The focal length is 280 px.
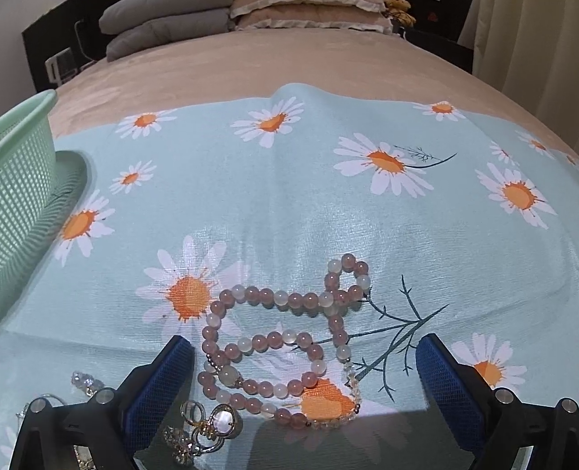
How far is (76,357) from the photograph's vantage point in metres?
0.091

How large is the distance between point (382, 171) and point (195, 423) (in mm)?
155

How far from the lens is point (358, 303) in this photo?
10.9cm

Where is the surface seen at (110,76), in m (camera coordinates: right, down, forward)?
(-0.459, -0.421, 0.511)

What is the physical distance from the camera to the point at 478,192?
0.487 ft

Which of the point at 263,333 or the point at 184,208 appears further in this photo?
the point at 184,208

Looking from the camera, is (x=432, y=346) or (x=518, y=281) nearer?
(x=432, y=346)

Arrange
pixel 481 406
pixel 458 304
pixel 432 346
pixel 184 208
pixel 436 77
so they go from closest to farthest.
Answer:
pixel 481 406
pixel 432 346
pixel 458 304
pixel 184 208
pixel 436 77

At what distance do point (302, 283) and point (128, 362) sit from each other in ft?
0.275

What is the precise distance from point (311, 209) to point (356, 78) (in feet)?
0.855

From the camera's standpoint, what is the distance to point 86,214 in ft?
0.493

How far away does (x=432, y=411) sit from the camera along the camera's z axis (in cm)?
7.9

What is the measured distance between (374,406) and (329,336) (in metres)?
0.033

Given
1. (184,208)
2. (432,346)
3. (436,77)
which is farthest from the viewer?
(436,77)

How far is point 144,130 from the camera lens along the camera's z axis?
219 millimetres

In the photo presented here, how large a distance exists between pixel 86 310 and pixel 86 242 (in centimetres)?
4.7

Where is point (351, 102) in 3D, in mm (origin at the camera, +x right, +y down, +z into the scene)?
(56, -126, 234)

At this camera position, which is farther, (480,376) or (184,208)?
(184,208)

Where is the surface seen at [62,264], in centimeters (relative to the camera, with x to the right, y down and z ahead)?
(-13.5, 1.3, 12.2)

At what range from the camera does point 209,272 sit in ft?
0.393

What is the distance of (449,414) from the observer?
0.212ft

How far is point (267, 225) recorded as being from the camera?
0.135 metres

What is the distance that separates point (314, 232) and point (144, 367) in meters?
0.092
